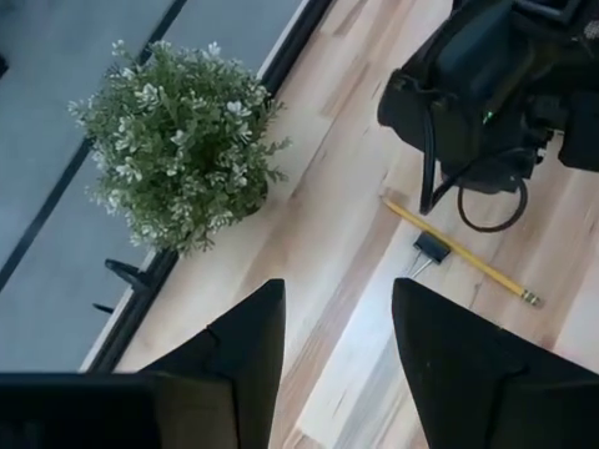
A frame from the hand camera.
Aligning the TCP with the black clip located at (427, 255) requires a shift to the right.
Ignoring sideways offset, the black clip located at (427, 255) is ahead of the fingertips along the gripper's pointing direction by 28.3 centimeters.
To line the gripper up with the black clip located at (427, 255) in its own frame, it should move 11.4 centimeters right and 11.1 centimeters down.
